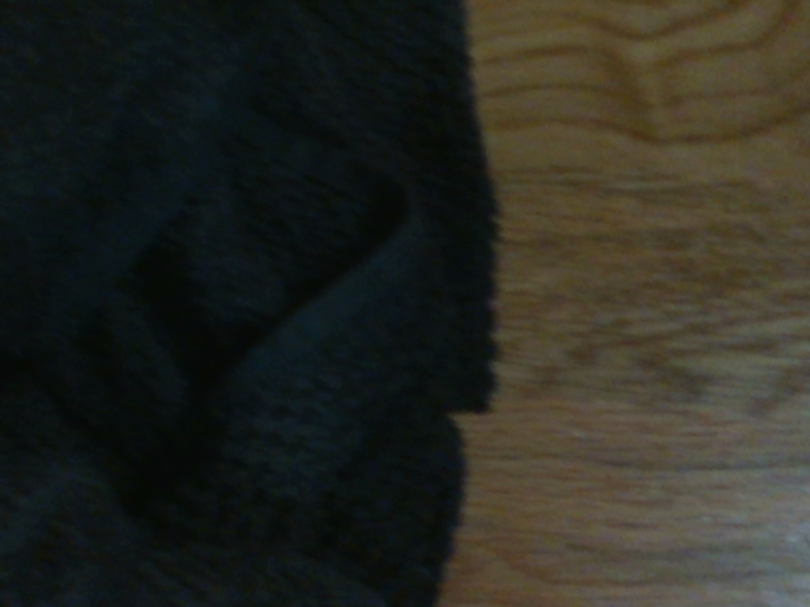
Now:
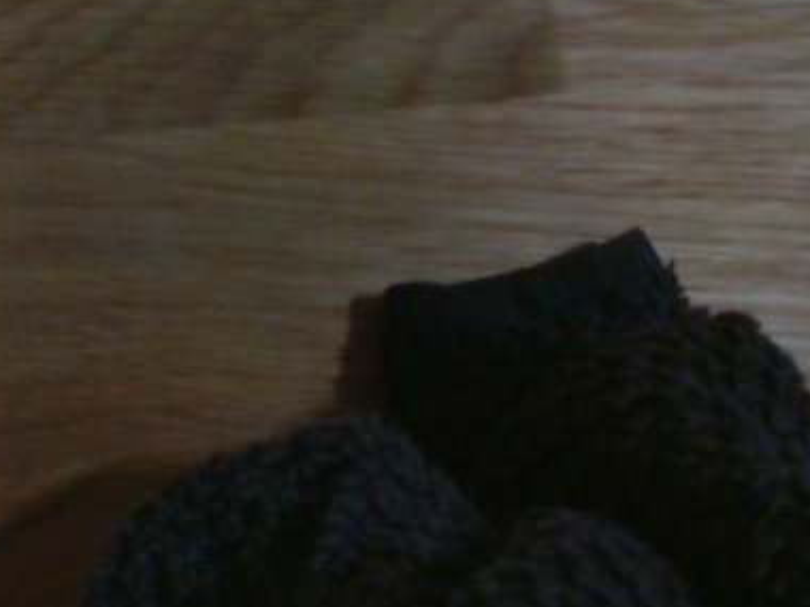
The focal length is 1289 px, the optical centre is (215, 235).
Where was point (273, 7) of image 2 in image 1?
out of view
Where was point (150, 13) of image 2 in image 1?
out of view
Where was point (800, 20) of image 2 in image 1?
out of view
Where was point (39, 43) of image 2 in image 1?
out of view
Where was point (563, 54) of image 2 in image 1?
out of view
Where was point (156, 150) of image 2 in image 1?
out of view
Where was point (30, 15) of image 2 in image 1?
out of view
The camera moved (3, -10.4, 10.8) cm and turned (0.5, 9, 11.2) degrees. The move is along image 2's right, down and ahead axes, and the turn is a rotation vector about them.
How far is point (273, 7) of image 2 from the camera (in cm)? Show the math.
Same point in image 1: out of view, so can't triangulate
Depth ≈ 22.2 cm
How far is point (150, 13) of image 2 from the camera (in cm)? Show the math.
Same point in image 1: out of view, so can't triangulate
Depth ≈ 22.0 cm
